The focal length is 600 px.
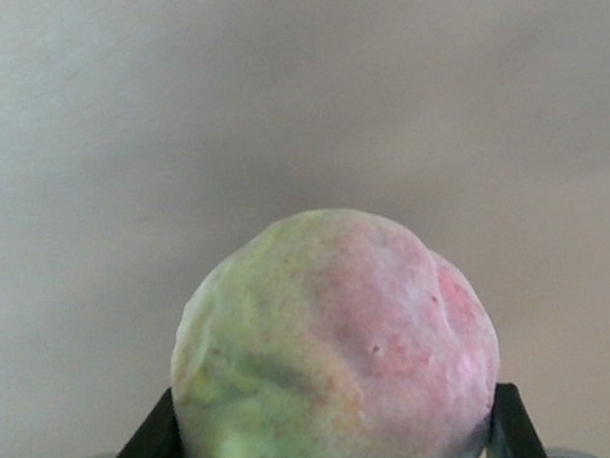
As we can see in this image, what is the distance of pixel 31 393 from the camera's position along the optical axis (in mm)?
399

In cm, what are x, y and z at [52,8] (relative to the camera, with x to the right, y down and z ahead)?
(-10.8, -9.5, 26.6)

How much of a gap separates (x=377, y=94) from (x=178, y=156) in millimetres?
100

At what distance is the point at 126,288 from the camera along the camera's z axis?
342mm

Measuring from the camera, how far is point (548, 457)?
11.6cm

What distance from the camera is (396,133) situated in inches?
10.44

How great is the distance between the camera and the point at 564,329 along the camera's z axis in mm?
303

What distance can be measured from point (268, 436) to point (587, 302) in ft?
0.739

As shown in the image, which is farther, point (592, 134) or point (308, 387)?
point (592, 134)

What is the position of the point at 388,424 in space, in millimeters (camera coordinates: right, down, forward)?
(17, 39, 122)

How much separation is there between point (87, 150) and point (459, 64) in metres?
0.180

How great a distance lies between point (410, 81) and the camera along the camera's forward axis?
25.2 centimetres

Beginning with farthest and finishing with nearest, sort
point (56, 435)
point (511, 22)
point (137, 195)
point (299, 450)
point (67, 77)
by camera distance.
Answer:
point (56, 435) > point (137, 195) > point (67, 77) > point (511, 22) > point (299, 450)

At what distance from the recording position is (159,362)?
0.366 meters

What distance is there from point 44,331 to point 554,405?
0.293m

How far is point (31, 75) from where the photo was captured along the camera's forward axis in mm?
285

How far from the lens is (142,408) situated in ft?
1.279

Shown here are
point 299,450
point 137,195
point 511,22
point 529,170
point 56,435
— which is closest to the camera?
point 299,450

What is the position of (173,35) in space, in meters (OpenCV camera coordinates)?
(-0.056, -0.083, 0.261)

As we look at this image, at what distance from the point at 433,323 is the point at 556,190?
0.534 ft

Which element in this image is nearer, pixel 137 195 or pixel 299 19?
pixel 299 19

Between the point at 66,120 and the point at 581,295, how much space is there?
263 millimetres
